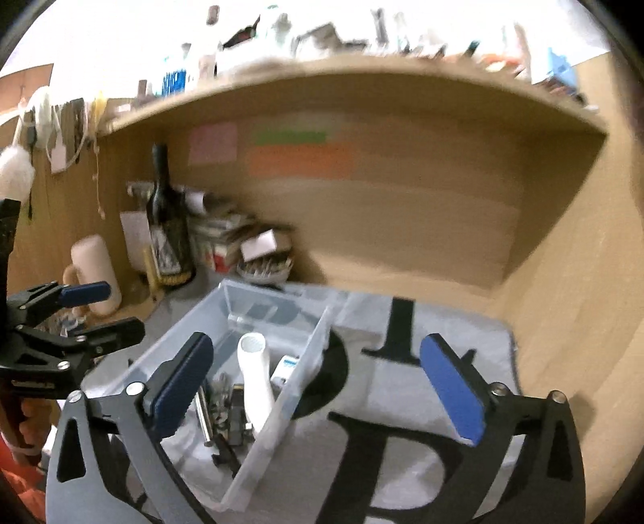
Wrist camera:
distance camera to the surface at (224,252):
42.7 cm
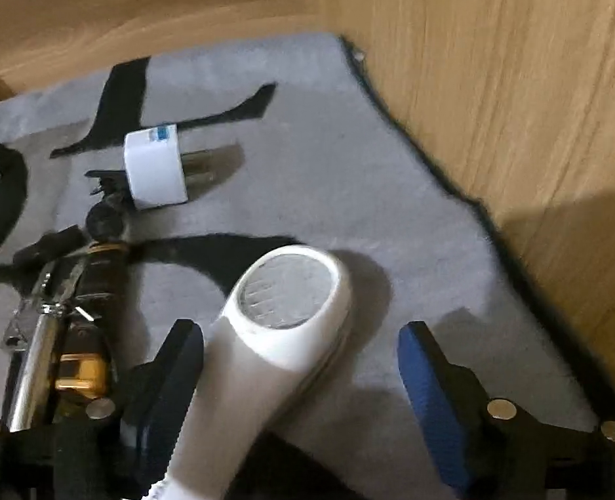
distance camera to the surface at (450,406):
7.7 cm
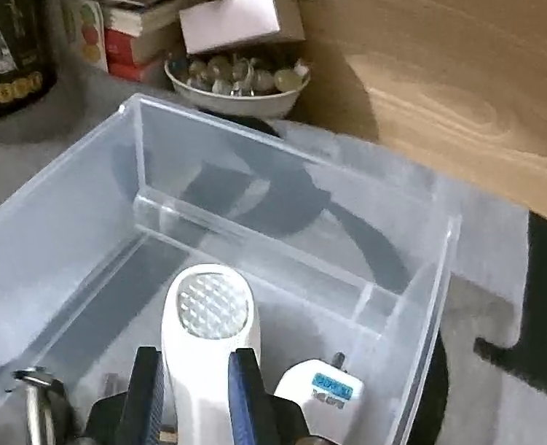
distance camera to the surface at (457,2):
27.9 cm
